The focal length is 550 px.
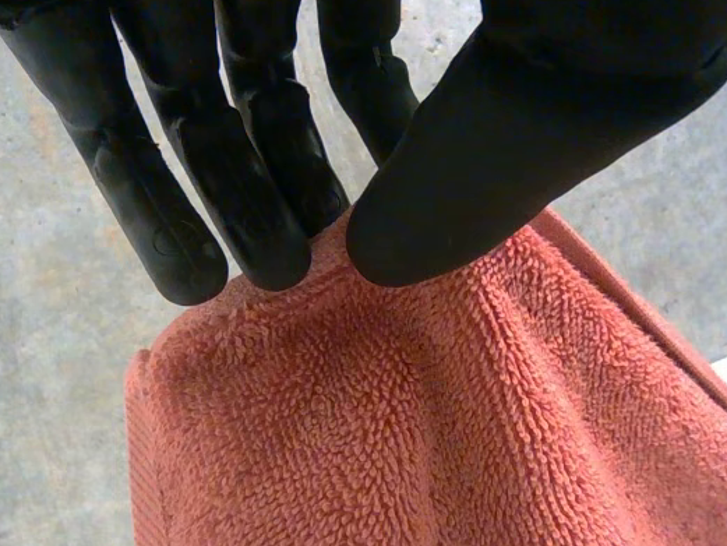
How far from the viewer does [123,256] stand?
0.669 metres

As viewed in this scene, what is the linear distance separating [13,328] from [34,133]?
9.43 inches

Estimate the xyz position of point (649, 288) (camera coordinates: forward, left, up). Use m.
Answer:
(0.837, -0.427, -0.024)

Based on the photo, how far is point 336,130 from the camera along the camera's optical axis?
740 mm

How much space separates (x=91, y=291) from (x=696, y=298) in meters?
0.866

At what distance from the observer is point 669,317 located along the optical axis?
84.2cm

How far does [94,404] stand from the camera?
652mm

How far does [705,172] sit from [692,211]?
0.065m

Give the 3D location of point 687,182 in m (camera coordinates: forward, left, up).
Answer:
(0.859, -0.491, 0.137)

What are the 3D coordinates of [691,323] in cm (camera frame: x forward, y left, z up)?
(84.9, -49.7, -7.7)

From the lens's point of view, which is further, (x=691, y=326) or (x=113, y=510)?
(x=691, y=326)

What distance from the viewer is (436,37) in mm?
778

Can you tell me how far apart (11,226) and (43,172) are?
0.077m

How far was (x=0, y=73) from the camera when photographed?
64.6 cm

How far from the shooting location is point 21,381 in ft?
2.080

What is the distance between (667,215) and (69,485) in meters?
0.913

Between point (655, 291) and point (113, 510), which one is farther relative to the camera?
point (655, 291)

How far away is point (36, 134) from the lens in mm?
653

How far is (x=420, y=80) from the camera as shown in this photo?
77.0 cm

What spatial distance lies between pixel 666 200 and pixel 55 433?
2.987 ft
